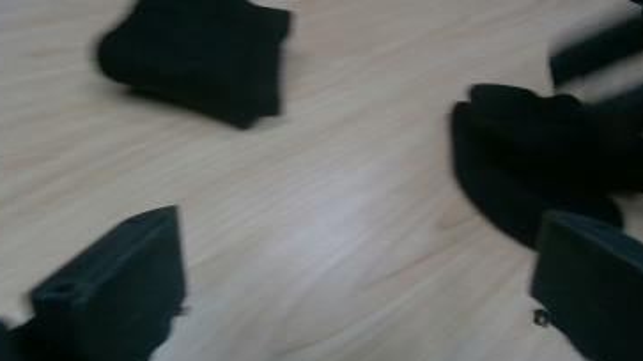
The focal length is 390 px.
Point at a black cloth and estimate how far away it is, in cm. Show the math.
Position in the image: (190, 50)
Endpoints: (97, 47), (279, 68)
Size in the image = sqrt((279 - 97)^2 + (68 - 47)^2) = 183 px
Real size: about 9.0 cm
Distance from the camera = focal length * real size / size in the image = 390 * 9.0 / 183 = 19.2 cm
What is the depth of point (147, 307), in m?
0.075
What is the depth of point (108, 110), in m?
0.197
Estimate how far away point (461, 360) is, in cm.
13.3
